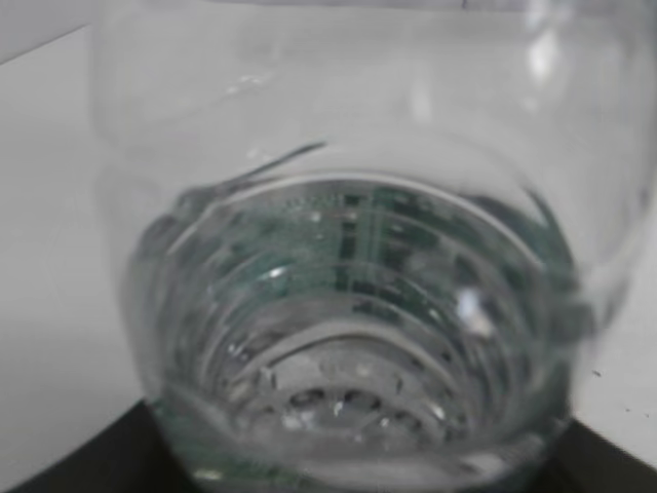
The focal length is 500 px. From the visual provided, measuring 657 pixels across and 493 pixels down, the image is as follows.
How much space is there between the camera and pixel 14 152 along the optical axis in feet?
0.933

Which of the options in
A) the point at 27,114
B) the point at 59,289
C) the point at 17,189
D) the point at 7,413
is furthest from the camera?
the point at 27,114

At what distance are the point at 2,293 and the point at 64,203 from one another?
0.206 ft

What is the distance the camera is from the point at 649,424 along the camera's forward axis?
15.3 centimetres

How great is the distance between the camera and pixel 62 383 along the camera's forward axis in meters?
0.164

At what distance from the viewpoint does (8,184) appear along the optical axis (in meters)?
0.258

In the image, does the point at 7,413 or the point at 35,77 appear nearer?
the point at 7,413

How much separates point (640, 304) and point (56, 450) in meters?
0.205

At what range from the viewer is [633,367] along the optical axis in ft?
0.557

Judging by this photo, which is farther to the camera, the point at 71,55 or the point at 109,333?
the point at 71,55

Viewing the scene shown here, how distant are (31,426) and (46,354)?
0.028m

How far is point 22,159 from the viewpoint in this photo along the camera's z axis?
0.278 meters

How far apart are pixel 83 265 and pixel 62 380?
59 mm

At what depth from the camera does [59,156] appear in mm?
283

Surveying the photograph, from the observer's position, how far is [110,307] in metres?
0.194

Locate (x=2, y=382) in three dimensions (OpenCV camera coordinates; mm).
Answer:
(-105, 49, 164)

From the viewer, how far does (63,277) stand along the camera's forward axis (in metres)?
0.205

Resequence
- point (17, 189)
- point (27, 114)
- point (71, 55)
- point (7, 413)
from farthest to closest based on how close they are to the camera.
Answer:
point (71, 55) > point (27, 114) > point (17, 189) > point (7, 413)

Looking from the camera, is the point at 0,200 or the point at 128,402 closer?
the point at 128,402

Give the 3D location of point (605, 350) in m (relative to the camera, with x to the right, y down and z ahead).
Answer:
(0.096, 0.042, 0.176)

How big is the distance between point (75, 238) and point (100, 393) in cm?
8.9

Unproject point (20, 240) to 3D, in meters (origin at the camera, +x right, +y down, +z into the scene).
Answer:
(-0.135, 0.005, 0.223)
